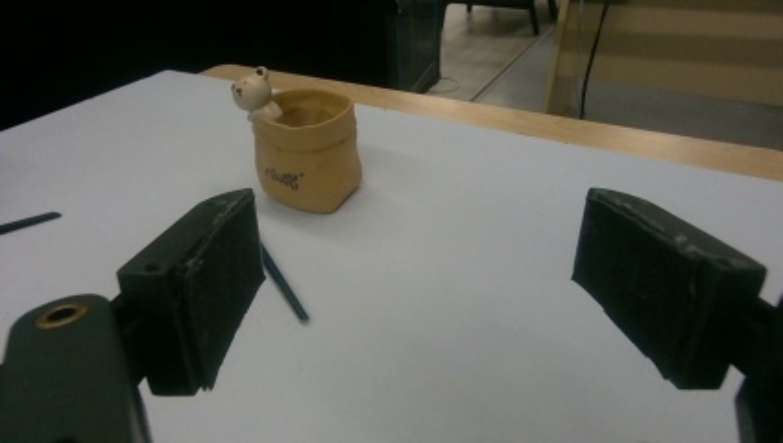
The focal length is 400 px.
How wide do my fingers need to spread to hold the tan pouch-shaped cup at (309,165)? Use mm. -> 77 mm
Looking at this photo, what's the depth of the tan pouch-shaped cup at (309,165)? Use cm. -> 29.1 cm
